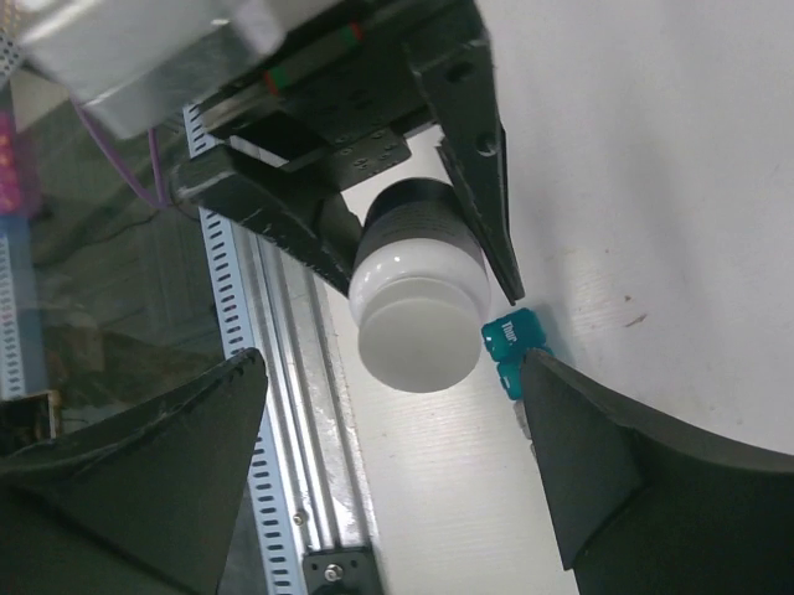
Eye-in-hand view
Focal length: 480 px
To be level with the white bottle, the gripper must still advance 1.6 cm.
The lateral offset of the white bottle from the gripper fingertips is 0.8 cm right.
